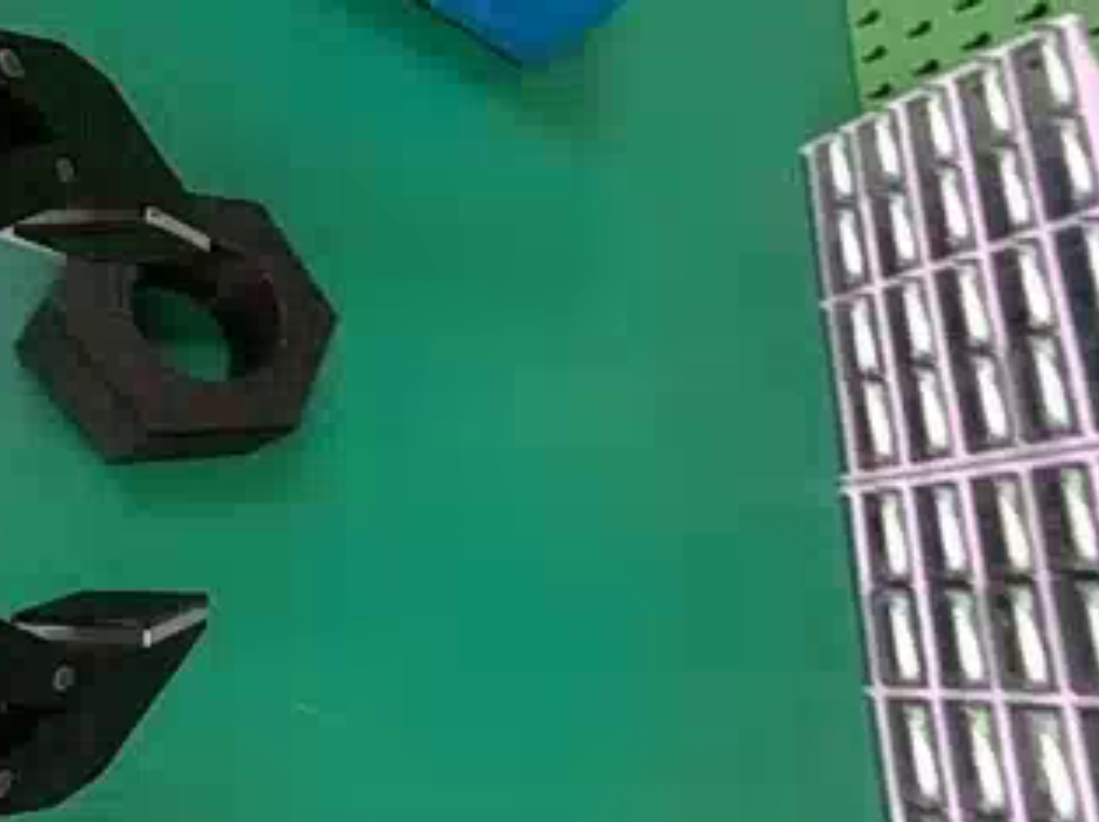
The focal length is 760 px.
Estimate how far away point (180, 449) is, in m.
0.255
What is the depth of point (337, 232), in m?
0.350
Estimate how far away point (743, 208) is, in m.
0.619
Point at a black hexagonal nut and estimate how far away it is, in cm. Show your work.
Position in the image: (155, 414)
Opposite edges: (61, 402), (314, 283)
Size in pixels = sqrt((314 - 61)**2 + (402 - 283)**2) = 280 px
Real size ~ 9.1 cm
Depth = focal length * real size / size in pixels = 760 * 9.1 / 280 = 24.7 cm
